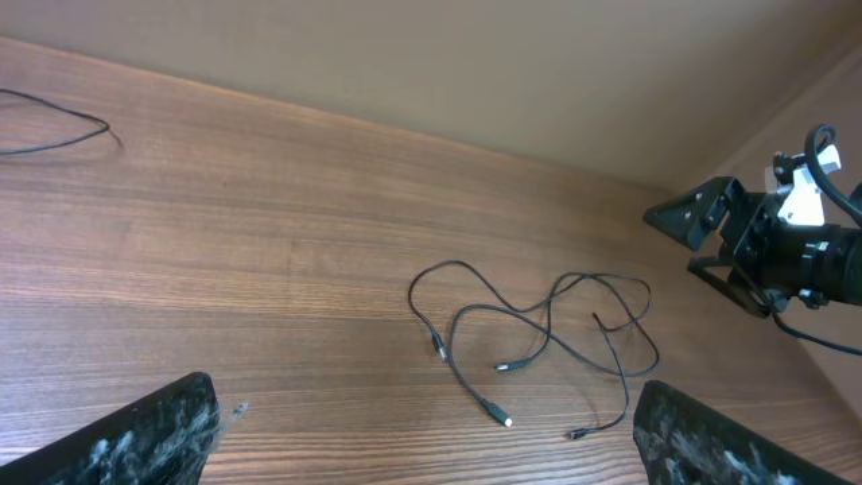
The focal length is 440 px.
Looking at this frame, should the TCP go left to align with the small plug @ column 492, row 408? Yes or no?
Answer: No.
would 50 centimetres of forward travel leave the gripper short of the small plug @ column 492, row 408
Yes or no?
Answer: No.
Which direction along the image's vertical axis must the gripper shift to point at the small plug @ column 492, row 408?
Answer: down
